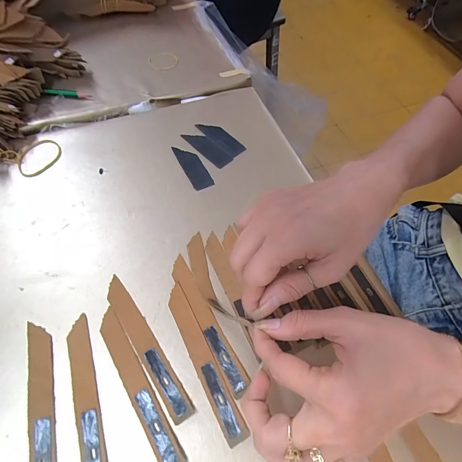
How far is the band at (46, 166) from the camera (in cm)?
34.7
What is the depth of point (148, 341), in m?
0.253
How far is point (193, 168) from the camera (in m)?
0.349
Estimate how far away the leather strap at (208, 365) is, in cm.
25.2
